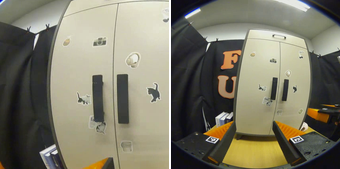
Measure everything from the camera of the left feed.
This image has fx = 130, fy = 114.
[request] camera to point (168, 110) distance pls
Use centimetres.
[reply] 29.0 centimetres
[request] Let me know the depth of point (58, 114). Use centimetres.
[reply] 49.6 centimetres
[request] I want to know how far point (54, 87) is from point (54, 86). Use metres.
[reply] 0.007 metres
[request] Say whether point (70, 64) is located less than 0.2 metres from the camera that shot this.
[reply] no
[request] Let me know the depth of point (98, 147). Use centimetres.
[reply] 40.7 centimetres
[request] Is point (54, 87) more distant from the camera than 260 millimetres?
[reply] yes
